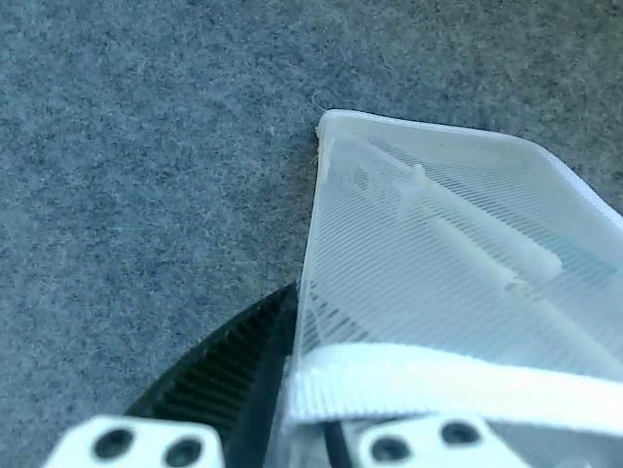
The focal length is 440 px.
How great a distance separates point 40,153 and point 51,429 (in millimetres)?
157

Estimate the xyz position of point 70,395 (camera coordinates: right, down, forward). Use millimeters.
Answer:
(-134, 90, 245)

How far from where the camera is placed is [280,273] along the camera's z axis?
25.7cm

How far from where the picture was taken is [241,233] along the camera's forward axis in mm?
259

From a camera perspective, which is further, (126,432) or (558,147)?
(558,147)

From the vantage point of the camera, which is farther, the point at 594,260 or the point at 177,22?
the point at 177,22

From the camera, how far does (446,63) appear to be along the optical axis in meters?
0.27

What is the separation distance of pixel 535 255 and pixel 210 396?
211 mm

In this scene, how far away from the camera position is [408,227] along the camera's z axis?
252 mm

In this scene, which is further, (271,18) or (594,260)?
(271,18)

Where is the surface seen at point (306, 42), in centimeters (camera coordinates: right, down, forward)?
(-0.4, -11.8, 27.3)

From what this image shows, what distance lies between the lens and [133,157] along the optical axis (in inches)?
10.32

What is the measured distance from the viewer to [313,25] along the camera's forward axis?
10.81 inches

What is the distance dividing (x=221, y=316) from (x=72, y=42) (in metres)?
0.19

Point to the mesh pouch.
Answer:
(438, 264)

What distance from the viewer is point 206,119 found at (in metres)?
0.27

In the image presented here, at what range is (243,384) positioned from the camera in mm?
95

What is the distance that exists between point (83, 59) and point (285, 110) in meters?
0.13
